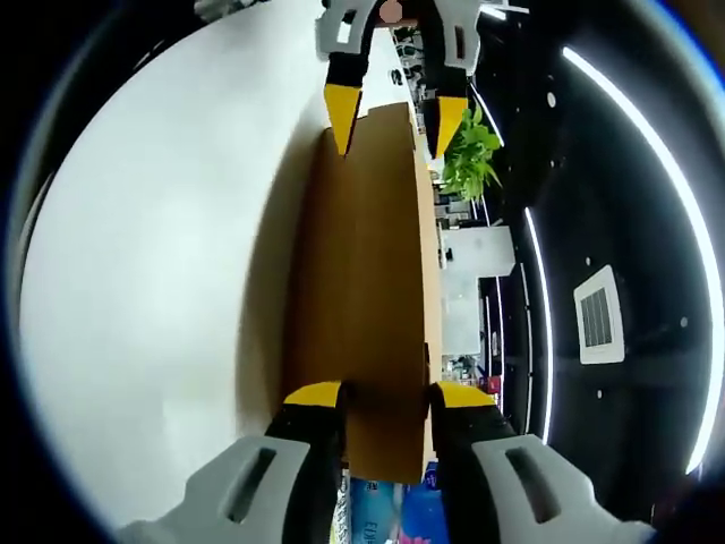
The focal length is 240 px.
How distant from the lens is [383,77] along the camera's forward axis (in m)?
0.576

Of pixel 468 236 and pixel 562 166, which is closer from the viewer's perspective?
pixel 562 166

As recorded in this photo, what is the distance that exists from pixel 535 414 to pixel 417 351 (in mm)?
5468

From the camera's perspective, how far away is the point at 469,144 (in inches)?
26.60

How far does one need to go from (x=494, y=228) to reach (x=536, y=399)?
3.935m

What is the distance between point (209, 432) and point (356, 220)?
0.498ft

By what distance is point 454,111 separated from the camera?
133 millimetres

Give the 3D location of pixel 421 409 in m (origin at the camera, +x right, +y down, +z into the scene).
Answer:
(0.020, 0.061, 0.095)

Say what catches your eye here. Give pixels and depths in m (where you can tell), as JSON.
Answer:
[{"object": "white table", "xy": [159, 249]}, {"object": "brown cardboard shoe box lid", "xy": [368, 283], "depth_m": 0.125}, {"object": "green plant", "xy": [470, 159], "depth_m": 0.703}]

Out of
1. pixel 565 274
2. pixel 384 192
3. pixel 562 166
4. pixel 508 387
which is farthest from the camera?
pixel 508 387

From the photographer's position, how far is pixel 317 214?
6.36 inches

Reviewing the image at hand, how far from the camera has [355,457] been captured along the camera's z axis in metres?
0.097

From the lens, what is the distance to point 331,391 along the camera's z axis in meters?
0.091

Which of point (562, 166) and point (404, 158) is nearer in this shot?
point (404, 158)

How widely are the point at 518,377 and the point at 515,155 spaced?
4890mm

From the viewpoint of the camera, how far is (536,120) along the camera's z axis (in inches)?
104.87

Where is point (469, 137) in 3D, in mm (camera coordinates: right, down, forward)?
(302, -462, 660)

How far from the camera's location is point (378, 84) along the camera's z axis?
0.505 meters
